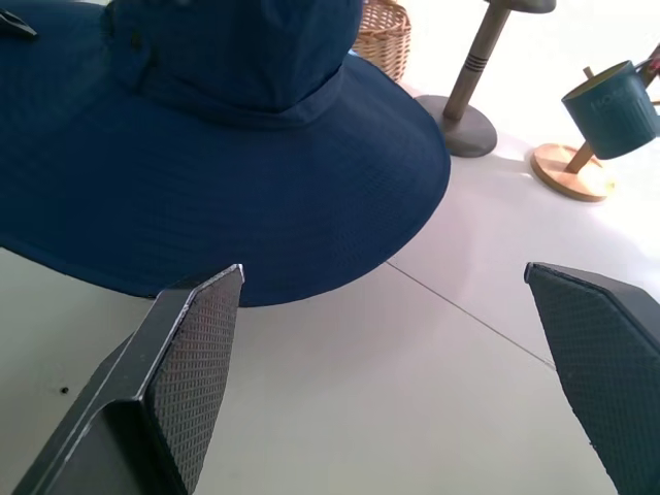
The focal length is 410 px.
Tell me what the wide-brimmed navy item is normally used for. It is worn on the head to shade the face and neck from the sun.
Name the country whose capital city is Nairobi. Kenya
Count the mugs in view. one
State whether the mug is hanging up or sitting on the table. hanging up
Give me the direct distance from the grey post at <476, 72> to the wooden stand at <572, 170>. It comes to 0.17 m.
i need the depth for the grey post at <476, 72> 0.45 m or so.
